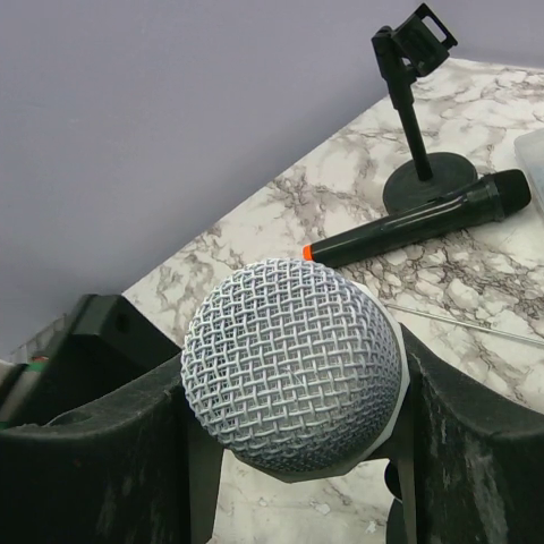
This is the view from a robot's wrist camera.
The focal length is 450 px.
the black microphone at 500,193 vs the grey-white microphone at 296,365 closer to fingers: the grey-white microphone
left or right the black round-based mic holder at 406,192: right
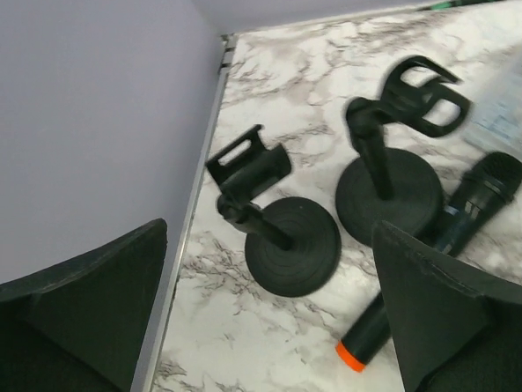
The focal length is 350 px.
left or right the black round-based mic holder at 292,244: right
